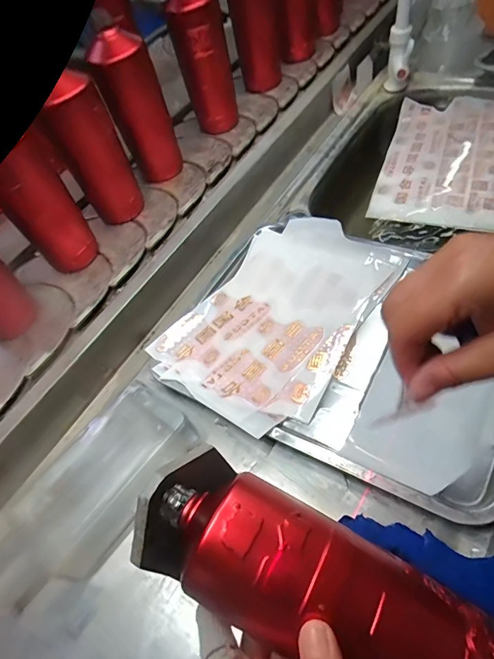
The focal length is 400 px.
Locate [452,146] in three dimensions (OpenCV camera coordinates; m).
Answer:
(0.340, -0.299, 0.676)

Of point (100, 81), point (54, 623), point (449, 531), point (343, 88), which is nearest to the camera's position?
point (449, 531)

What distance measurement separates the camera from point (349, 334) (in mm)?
456

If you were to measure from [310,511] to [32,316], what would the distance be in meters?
0.46

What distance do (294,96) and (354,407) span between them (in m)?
0.64

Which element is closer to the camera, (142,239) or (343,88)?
(142,239)

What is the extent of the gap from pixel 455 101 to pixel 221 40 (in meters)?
0.42

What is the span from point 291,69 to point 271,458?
32.01 inches

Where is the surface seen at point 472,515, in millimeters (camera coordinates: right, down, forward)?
(177, 146, 299)

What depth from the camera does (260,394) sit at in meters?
0.43

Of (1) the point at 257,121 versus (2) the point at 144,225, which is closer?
(2) the point at 144,225

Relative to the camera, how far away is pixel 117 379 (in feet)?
1.77

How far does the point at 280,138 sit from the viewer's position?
0.76 meters

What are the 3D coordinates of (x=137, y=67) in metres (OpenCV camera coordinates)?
(-0.149, -0.357, 0.588)

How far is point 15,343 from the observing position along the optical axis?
0.54 meters

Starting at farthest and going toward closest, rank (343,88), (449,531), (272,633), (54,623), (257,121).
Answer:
(343,88)
(257,121)
(54,623)
(449,531)
(272,633)

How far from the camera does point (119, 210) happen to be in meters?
0.64

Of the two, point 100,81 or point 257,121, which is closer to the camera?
point 100,81

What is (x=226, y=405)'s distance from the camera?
41.2 cm

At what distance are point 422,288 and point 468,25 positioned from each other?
0.80 meters

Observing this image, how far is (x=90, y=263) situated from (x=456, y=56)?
759 mm

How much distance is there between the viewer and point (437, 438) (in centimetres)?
35.7

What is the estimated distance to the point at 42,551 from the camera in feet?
1.14
